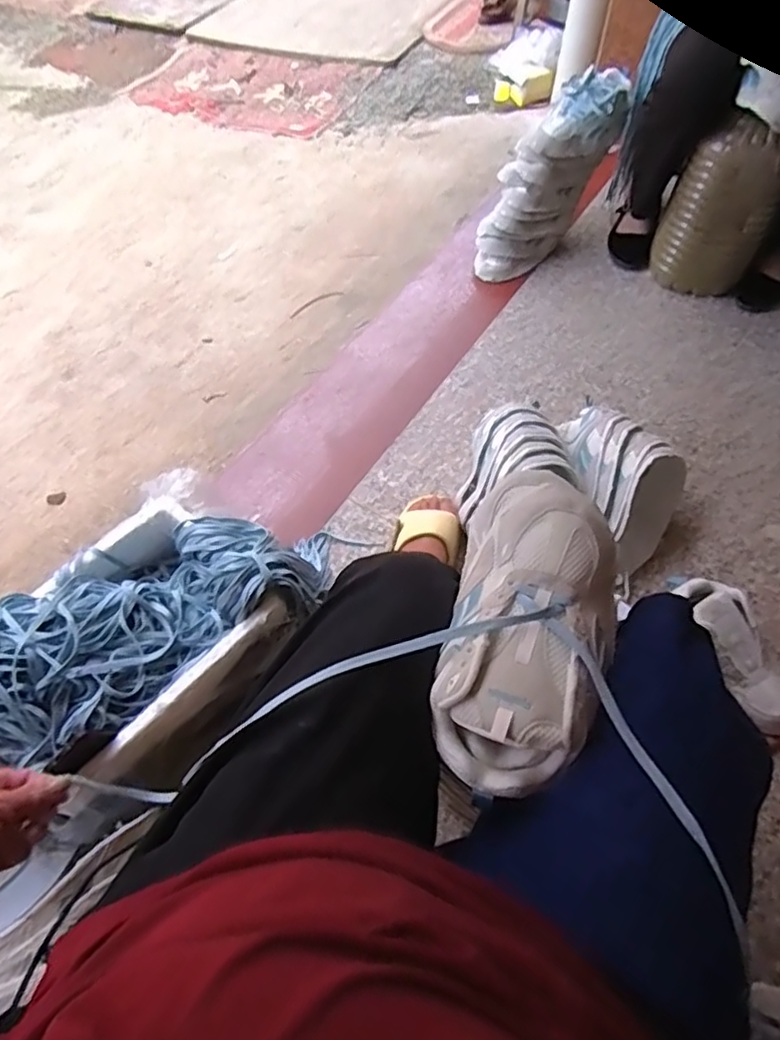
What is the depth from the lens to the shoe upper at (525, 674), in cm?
46.7
